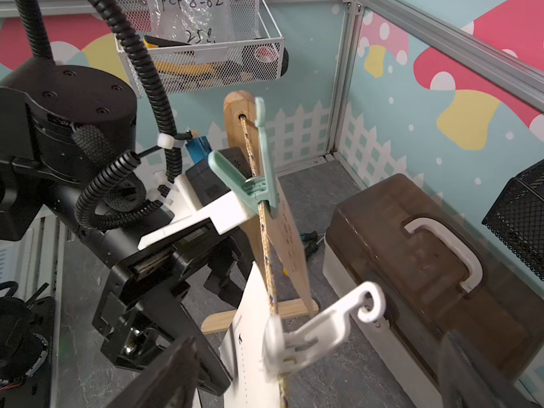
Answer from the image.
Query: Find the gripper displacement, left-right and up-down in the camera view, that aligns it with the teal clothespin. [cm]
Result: 3.7 cm left, 1.1 cm up.
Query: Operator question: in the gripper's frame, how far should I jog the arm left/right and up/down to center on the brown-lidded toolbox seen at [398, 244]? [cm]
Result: 12.8 cm right, 17.4 cm down.
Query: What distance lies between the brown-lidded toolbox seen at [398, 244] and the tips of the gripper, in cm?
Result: 37.3 cm.
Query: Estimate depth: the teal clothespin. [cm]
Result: 17.8 cm.
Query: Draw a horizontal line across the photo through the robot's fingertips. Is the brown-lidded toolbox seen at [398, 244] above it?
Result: Yes.
